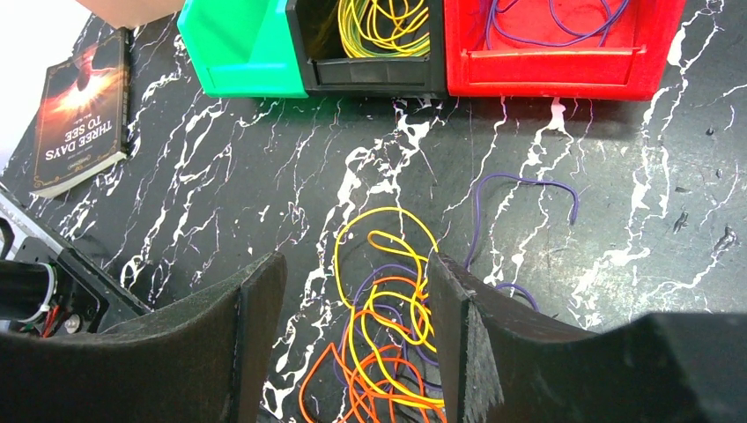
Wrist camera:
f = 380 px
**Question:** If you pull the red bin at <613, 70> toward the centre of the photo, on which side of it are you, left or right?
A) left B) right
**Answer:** A)

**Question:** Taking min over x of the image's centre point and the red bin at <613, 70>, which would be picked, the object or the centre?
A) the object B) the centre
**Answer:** B)

